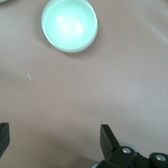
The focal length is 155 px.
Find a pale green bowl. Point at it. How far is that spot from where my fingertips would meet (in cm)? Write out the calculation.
Where the fingertips would meet: pixel (55, 132), depth ~ 16.4 cm
Pale green bowl: pixel (69, 22), depth ~ 42.4 cm
Forward = object depth - fingertip depth = 42.4 - 16.4 = 26.0 cm
Right of the fingertips ~ 2.4 cm
Down from the fingertips ~ -20.2 cm
Straight-line distance = sqrt(forward**2 + right**2 + down**2) = sqrt(26.0**2 + 2.4**2 + (-20.2)**2) = 33.0 cm
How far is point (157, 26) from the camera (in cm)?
44.1
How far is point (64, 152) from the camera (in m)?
0.444
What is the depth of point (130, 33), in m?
0.439
